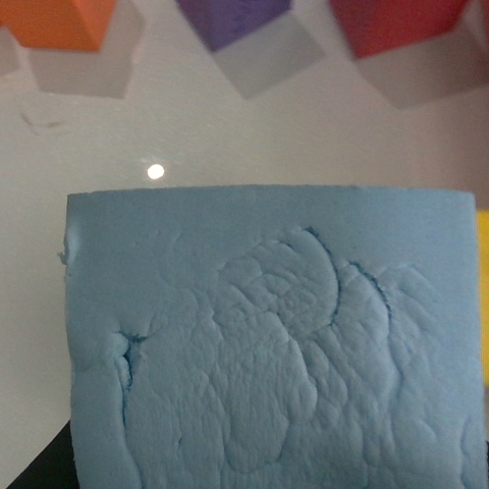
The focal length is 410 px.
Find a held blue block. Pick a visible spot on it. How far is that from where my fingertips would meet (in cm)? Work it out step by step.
Where the fingertips would meet: pixel (223, 340), depth ~ 10.0 cm
Held blue block: pixel (273, 336), depth ~ 5.7 cm
Ahead = object depth - fingertip depth = 5.7 - 10.0 = -4.3 cm
Right of the fingertips ~ 0.4 cm
Down from the fingertips ~ -1.0 cm
Total distance = sqrt(ahead**2 + right**2 + down**2) = sqrt((-4.3)**2 + 0.4**2 + (-1.0)**2) = 4.4 cm
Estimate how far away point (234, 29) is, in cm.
25.2
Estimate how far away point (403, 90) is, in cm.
23.8
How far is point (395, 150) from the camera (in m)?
0.228
